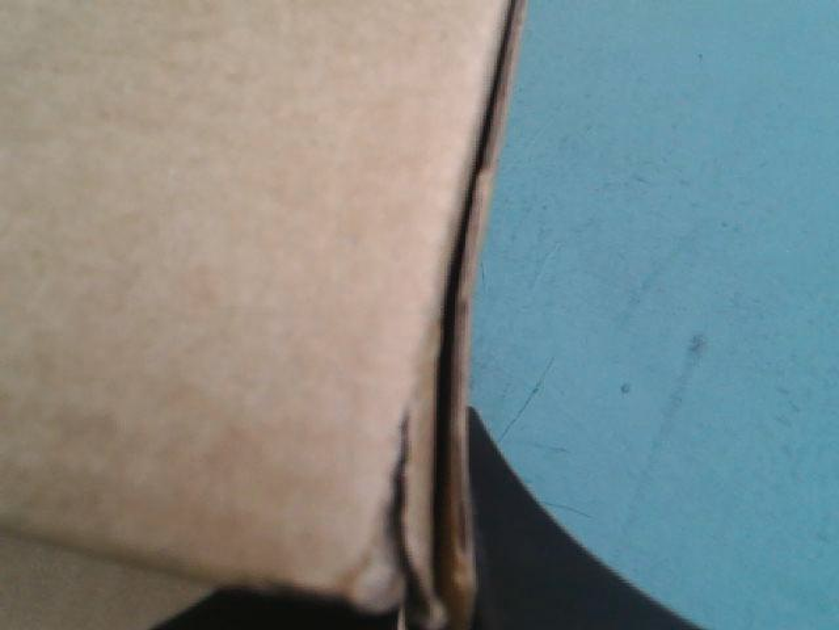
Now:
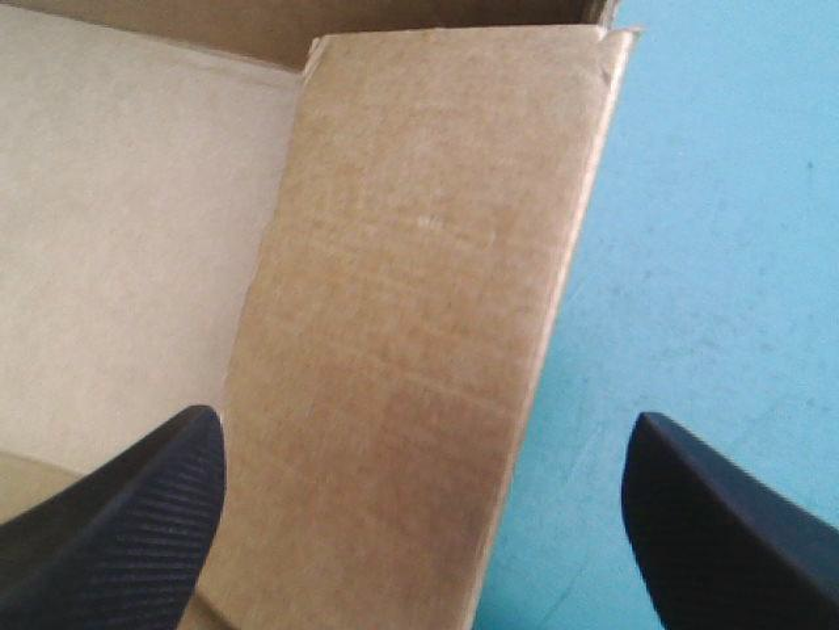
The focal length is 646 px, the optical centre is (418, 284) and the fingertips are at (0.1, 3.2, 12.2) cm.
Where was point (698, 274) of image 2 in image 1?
[626, 128]
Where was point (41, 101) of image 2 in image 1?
out of view
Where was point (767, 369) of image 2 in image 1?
[687, 198]
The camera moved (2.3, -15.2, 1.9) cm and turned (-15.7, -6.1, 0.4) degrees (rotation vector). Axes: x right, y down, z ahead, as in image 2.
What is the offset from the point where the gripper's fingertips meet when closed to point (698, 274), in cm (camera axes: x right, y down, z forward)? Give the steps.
In image 1: (626, 128)
Lens distortion: small
Corrected for the turn = (626, 128) rotated by (15.7, 6.1, -0.4) degrees = (734, -93)
Disparity in y = -93 − 274 = -367 px
Pixels from centre = -93 − 284 = -377 px
Depth = (focal length × move down − pixels from centre × move ahead) ÷ disparity = (646 × (-15.2) − (-377) × 1.9) ÷ (-367) = (-9819.2 − (-716.3)) ÷ (-367) = -9102.9 ÷ (-367) = 24.8 cm
Right of the camera = (x − centre x) × depth ÷ focal length = (698 − 418) × 24.8 ÷ 646 = 10.7 cm
Down from the camera = (y − centre y) × depth ÷ focal length = (274 − 284) × 24.8 ÷ 646 = -0.4 cm
From the fingertips = (right, down, depth) − fingertips = (10.7, -0.4, 24.8) − (0.1, 3.2, 12.2) = (10.6, -3.6, 12.6) cm
If I closed now, would that point be between the fingertips? no
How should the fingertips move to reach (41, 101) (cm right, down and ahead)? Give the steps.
In image 1: out of view, so can't triangulate
Estimated depth ≈ 26.3 cm
Right of the camera ≈ -15.2 cm
Down from the camera ≈ -7.4 cm
From the fingertips = (right, down, depth) − fingertips = (-15.2, -7.4, 26.3) − (0.1, 3.2, 12.2) = (-15.3, -10.6, 14.1) cm
If I closed now, would that point be between the fingertips? no
